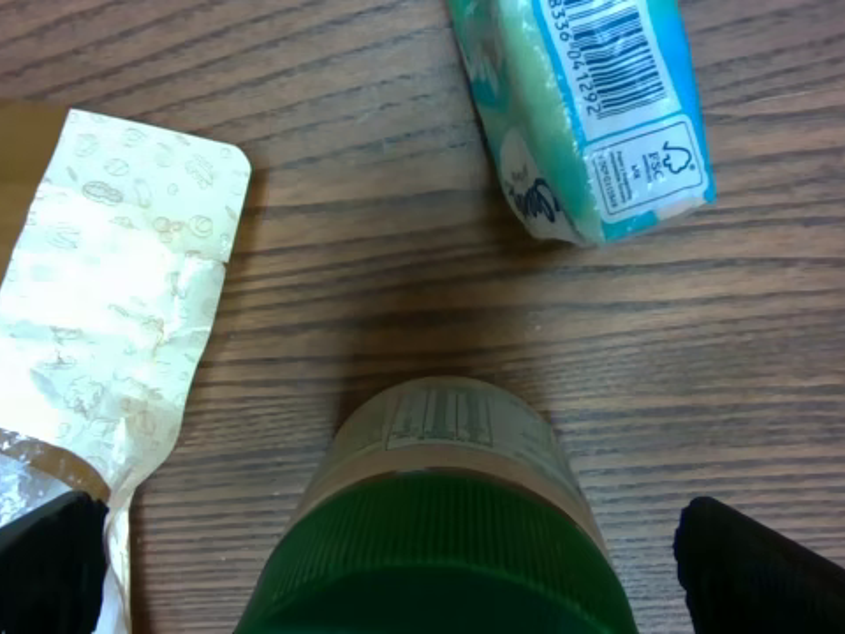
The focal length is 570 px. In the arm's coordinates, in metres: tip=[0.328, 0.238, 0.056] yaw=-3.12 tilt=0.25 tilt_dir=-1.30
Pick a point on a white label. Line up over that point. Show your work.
White label: at (646, 164)
Going straight down, the gripper lands at: (404, 523)
Error right in the picture ≈ 0.038 m
Error up in the picture ≈ 0.058 m
Picture right, in the arm's axes = (cos(yaw), sin(yaw)) = (cos(-3.12), sin(-3.12)) = (-1.000, -0.022)
Picture up, in the arm's axes = (-sin(yaw), cos(yaw)) = (0.022, -1.000)
Move = error right × picture right + error up × picture up = 0.038 × (-1.000, -0.022) + 0.058 × (0.022, -1.000) = (-0.037, -0.059) m
Target = tip + move = (0.328, 0.238) + (-0.037, -0.059) = (0.291, 0.179) m
Length of the move = √((-0.037)² + (-0.059)²) = 0.070 m
Lined up to begin with (within 0.02 m)? 0.070 ≥ 0.02, so no
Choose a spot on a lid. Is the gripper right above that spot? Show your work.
Lid: at (435, 552)
Going straight down, the gripper lands at: (404, 523)
Error right in the picture ≈ 0.006 m
Error up in the picture ≈ 0.007 m (measured parallel to the ground, though from here the point appears below the landing spot)
Picture right, in the arm's axes = (cos(yaw), sin(yaw)) = (cos(-3.12), sin(-3.12)) = (-1.000, -0.022)
Picture up, in the arm's axes = (-sin(yaw), cos(yaw)) = (0.022, -1.000)
Move = error right × picture right + error up × picture up = 0.006 × (-1.000, -0.022) + 0.007 × (0.022, -1.000) = (-0.006, -0.007) m
Target = tip + move = (0.328, 0.238) + (-0.006, -0.007) = (0.322, 0.231) m
Length of the move = √((-0.006)² + (-0.007)²) = 0.009 m
Lined up (within 0.02 m)? 0.009 < 0.02, so yes
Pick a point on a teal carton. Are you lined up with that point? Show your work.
Teal carton: at (576, 62)
Going straight down, the gripper lands at: (404, 523)
Error right in the picture ≈ 0.027 m
Error up in the picture ≈ 0.074 m
Picture right, in the arm's axes = (cos(yaw), sin(yaw)) = (cos(-3.12), sin(-3.12)) = (-1.000, -0.022)
Picture up, in the arm's axes = (-sin(yaw), cos(yaw)) = (0.022, -1.000)
Move = error right × picture right + error up × picture up = 0.027 × (-1.000, -0.022) + 0.074 × (0.022, -1.000) = (-0.025, -0.075) m
Target = tip + move = (0.328, 0.238) + (-0.025, -0.075) = (0.303, 0.163) m
Length of the move = √((-0.025)² + (-0.075)²) = 0.079 m
Lined up (within 0.02 m)? 0.079 ≥ 0.02, so no
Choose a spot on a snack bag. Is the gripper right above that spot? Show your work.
Snack bag: at (44, 213)
Going straight down, the gripper lands at: (404, 523)
Error right in the picture ≈ -0.084 m
Error up in the picture ≈ 0.050 m
Picture right, in the arm's axes = (cos(yaw), sin(yaw)) = (cos(-3.12), sin(-3.12)) = (-1.000, -0.022)
Picture up, in the arm's axes = (-sin(yaw), cos(yaw)) = (0.022, -1.000)
Move = error right × picture right + error up × picture up = -0.084 × (-1.000, -0.022) + 0.050 × (0.022, -1.000) = (0.085, -0.048) m
Target = tip + move = (0.328, 0.238) + (0.085, -0.048) = (0.413, 0.190) m
Length of the move = √(0.085² + (-0.048)²) = 0.098 m
Lined up (within 0.02 m)? 0.098 ≥ 0.02, so no
